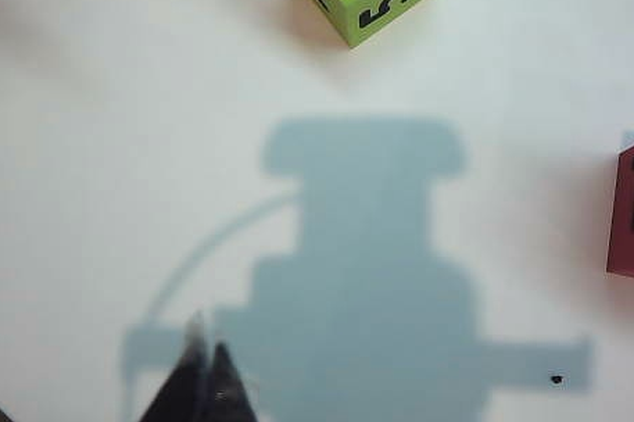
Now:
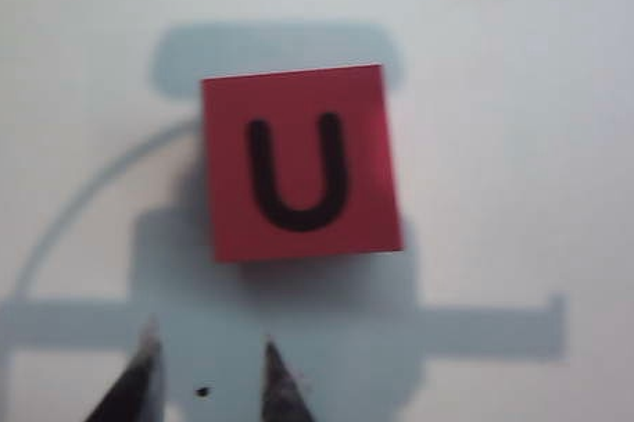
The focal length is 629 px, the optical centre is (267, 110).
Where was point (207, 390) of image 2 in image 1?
[563, 380]
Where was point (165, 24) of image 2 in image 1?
[579, 76]
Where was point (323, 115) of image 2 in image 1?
out of view
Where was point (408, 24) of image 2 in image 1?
out of view
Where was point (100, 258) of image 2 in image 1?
[489, 247]
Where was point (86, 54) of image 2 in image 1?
[507, 84]
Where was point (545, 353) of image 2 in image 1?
out of view
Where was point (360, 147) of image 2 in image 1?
out of view
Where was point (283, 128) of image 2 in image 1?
out of view
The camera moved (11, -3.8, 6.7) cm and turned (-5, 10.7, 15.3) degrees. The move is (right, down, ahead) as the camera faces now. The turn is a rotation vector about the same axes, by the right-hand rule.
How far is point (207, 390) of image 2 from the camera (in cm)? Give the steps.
Match in image 1: (563, 380)
Lens distortion: small
With the camera's turn undone = (563, 380) rotated by (5, -10.7, -15.3) degrees = (472, 238)
Parallax in x = 472 - 207 = 265 px
Pixels from centre = 472 - 267 = 205 px
Depth = (focal length * move right - pixels from centre * move ahead) / parallax = (629 * 11 - 205 * 6.7) / 265 = (6919 - 1373.5) / 265 = 5545.5 / 265 = 20.9 cm
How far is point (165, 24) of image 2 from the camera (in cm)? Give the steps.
Match in image 1: (579, 76)
Lens distortion: small
With the camera's turn undone = (579, 76) rotated by (5, -10.7, -15.3) degrees = (422, -37)
Parallax in x = 422 - 165 = 257 px
Pixels from centre = 422 - 267 = 155 px
Depth = (focal length * move right - pixels from centre * move ahead) / parallax = (629 * 11 - 155 * 6.7) / 257 = (6919 - 1038.5) / 257 = 5880.5 / 257 = 22.9 cm
